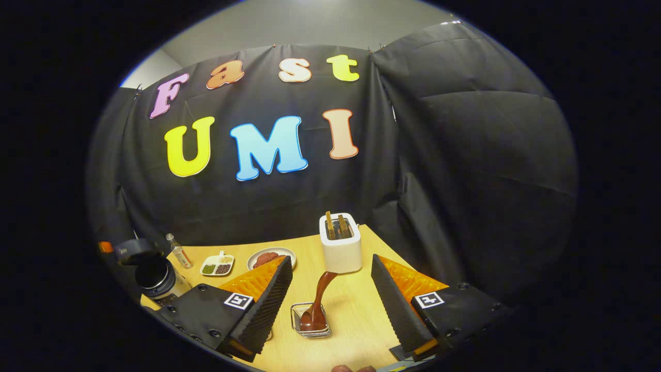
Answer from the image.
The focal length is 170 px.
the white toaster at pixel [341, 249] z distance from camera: 46.0 centimeters
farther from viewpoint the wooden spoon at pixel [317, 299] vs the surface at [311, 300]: the surface at [311, 300]
